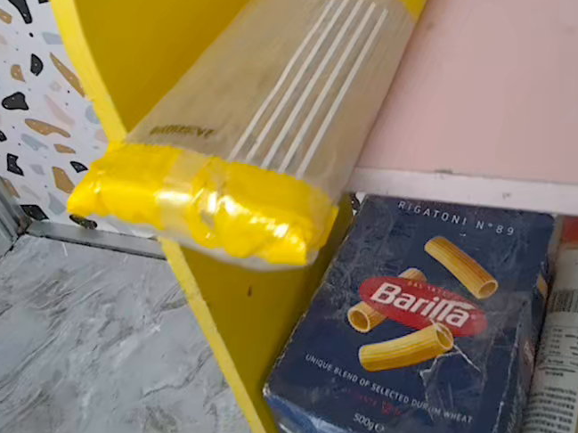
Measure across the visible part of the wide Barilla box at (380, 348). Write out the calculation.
True size ~ 14.7 cm
Edges: (293, 331), (529, 379)
Apparent size = sqrt((529 - 293)**2 + (379 - 331)**2) = 241 px
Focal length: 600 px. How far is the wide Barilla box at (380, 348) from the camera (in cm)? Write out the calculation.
Depth = focal length * true size / apparent size = 600 * 14.7 / 241 = 36.6 cm
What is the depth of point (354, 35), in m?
0.235
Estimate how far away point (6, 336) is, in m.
0.751
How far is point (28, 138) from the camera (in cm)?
79.9
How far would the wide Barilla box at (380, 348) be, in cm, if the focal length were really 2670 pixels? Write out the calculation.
Depth = focal length * true size / apparent size = 2670 * 14.7 / 241 = 162.9 cm
